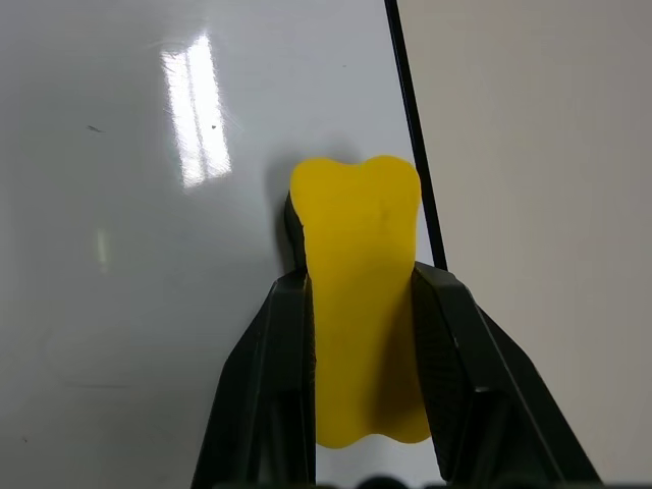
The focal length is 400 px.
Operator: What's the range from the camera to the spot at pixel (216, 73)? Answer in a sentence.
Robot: The spot at pixel (216, 73) has a depth from the camera of 11.2 centimeters.
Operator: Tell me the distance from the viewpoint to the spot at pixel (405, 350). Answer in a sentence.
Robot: The spot at pixel (405, 350) lies at roughly 9.0 centimeters from the camera.
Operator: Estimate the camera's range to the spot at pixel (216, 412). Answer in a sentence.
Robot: The distance from the camera to the spot at pixel (216, 412) is 6.1 centimeters.
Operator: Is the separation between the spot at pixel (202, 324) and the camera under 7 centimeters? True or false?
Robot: false
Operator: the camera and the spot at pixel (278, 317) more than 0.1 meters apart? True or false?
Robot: false
